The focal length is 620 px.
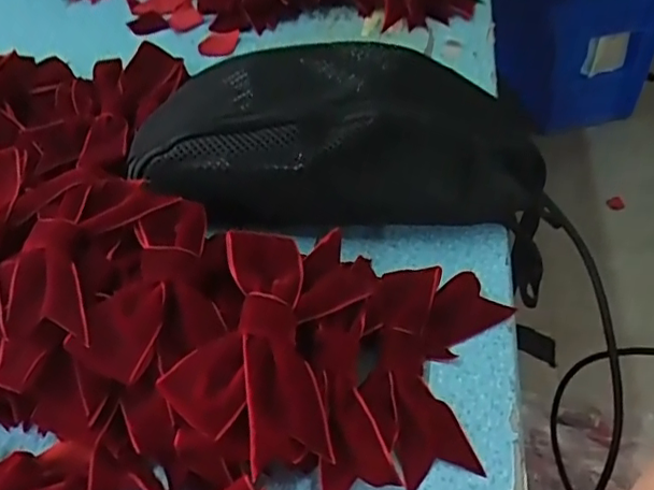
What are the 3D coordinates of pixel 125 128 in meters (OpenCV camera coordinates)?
(-0.155, -0.089, 0.478)

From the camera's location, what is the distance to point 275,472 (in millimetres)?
324

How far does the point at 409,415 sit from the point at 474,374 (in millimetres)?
48

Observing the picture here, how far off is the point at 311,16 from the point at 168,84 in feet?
0.59

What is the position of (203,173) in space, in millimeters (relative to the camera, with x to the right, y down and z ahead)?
(-78, -45, 396)

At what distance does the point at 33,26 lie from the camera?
604 mm

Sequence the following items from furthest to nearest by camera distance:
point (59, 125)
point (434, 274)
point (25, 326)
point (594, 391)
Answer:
1. point (594, 391)
2. point (59, 125)
3. point (434, 274)
4. point (25, 326)

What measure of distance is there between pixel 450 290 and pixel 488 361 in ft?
0.15

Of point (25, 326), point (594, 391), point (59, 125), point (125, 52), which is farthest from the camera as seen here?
point (594, 391)

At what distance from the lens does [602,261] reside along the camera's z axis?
1089 mm

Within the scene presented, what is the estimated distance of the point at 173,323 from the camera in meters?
0.31

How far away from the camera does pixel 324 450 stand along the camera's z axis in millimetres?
296

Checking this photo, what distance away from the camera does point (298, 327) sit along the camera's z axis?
326mm

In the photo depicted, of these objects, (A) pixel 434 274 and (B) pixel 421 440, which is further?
(A) pixel 434 274

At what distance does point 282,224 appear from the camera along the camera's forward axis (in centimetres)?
41.9

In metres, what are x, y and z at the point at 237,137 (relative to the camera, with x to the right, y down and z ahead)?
(-0.056, -0.068, 0.391)

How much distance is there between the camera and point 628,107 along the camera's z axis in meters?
1.39

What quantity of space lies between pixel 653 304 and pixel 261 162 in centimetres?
100.9

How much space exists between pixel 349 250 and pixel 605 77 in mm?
1071

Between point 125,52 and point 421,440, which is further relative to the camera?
point 125,52

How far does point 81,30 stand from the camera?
0.62 meters

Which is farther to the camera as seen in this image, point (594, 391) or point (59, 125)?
point (594, 391)

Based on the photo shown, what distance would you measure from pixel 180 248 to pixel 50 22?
411 millimetres
